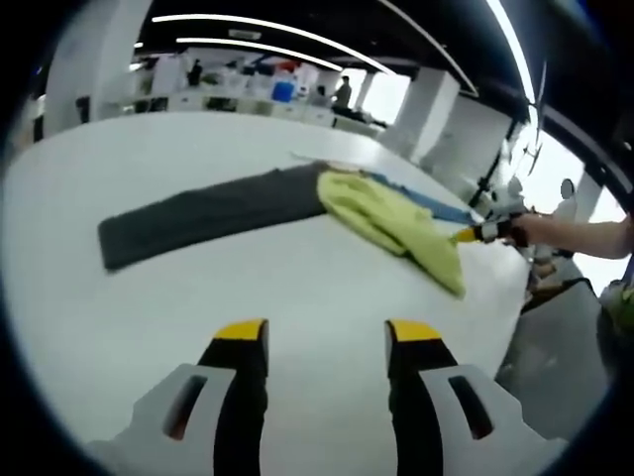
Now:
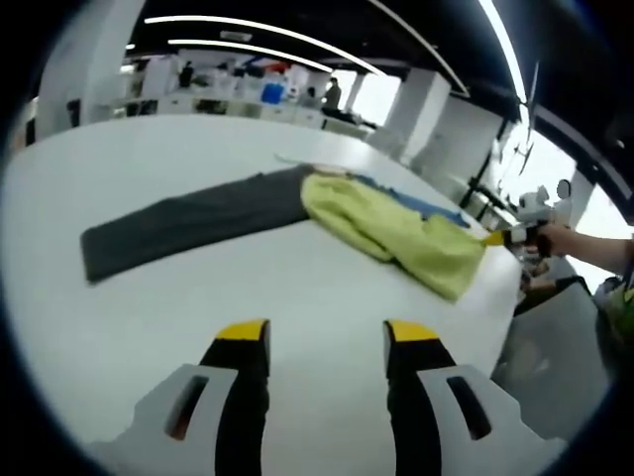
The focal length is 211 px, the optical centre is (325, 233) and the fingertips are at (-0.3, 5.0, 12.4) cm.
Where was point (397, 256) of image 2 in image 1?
[411, 250]
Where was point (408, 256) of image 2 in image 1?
[421, 251]
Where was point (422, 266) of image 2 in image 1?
[434, 261]
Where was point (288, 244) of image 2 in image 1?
[306, 237]
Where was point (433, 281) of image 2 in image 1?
[443, 276]
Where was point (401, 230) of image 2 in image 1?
[414, 226]
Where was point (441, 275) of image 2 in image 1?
[451, 270]
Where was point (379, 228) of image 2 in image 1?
[394, 223]
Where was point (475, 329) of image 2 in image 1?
[482, 325]
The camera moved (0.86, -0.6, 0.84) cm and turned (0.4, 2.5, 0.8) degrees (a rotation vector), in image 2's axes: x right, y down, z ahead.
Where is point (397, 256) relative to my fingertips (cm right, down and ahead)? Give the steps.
In image 1: (411, 250)
Lens distortion: small
Corrected for the turn = (411, 250) rotated by (-0.4, -2.5, -0.8) degrees = (401, 250)
Shift in y = 250 - 256 = -6 px, too small to triangulate
Depth by eye ≈ 27.8 cm
Right of the camera ≈ 9.9 cm
Down from the camera ≈ 3.1 cm
Offset = (right, down, depth) - fingertips = (9.9, 3.1, 27.8) - (-0.3, 5.0, 12.4) = (10.2, -1.9, 15.4) cm
Between the fingers? no
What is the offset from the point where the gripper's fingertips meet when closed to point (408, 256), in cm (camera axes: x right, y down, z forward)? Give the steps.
In image 1: (421, 251)
Lens distortion: small
Corrected for the turn = (421, 251) rotated by (-0.4, -2.5, -0.8) degrees = (410, 251)
Shift in y = 251 - 256 = -5 px, too small to triangulate
Depth by eye ≈ 27.4 cm
Right of the camera ≈ 11.5 cm
Down from the camera ≈ 3.1 cm
Offset = (right, down, depth) - fingertips = (11.5, 3.1, 27.4) - (-0.3, 5.0, 12.4) = (11.8, -1.9, 15.0) cm
Between the fingers? no
